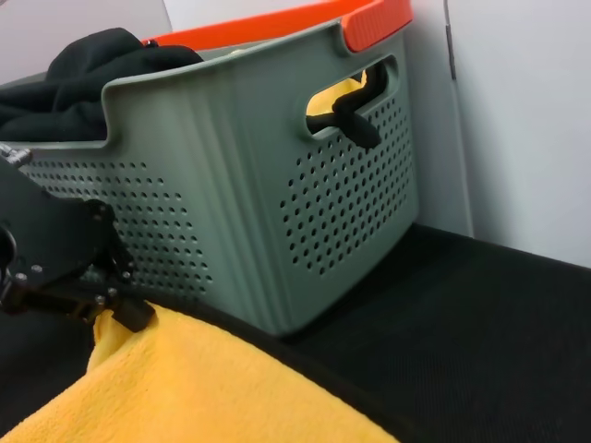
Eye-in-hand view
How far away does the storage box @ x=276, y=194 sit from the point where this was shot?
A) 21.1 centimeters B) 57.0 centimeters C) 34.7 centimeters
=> C
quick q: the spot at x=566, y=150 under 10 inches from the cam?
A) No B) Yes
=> A
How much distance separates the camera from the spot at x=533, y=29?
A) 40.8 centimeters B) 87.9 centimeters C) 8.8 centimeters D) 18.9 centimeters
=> A
